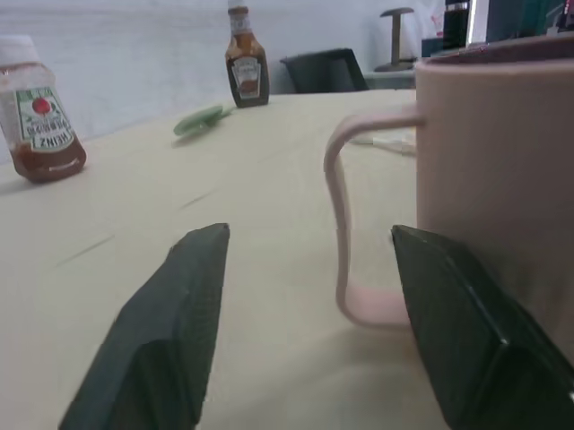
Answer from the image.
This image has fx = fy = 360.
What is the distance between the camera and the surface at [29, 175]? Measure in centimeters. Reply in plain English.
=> The camera is 39.4 centimeters from the surface at [29, 175].
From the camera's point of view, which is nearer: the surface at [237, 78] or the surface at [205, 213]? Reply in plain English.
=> The surface at [205, 213], it seems.
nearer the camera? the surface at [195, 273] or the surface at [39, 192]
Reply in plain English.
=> That would be the surface at [195, 273].
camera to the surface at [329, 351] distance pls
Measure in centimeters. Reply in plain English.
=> The surface at [329, 351] sits about 13.4 centimeters away.
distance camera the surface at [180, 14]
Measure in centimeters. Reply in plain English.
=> Its depth is about 73.2 centimeters.
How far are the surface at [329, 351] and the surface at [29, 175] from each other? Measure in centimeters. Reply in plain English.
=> Looks like 41.4 centimeters.
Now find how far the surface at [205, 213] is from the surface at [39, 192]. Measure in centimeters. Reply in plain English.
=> Looks like 22.6 centimeters.
